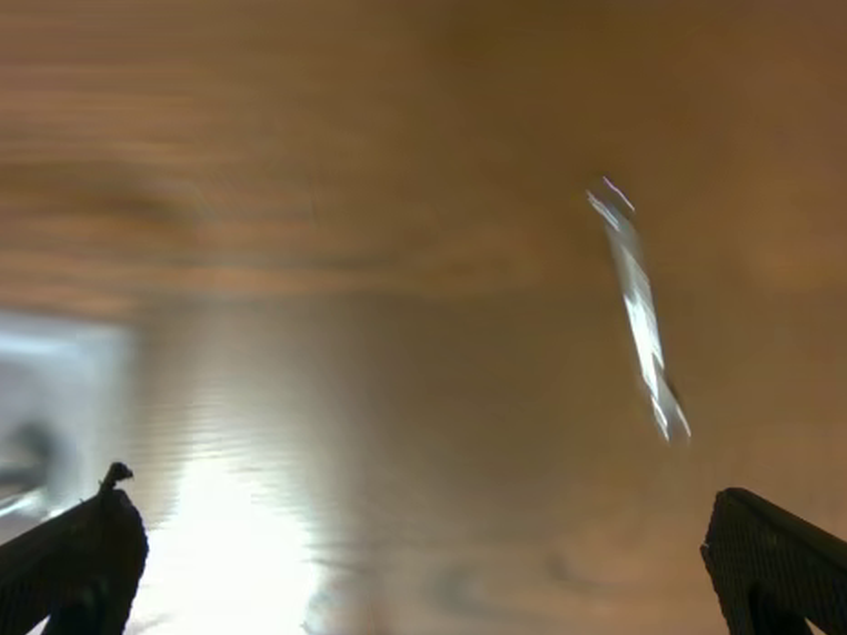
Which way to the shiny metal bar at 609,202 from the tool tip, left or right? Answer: Right.
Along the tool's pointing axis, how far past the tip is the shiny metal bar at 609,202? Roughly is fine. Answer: 29 cm.
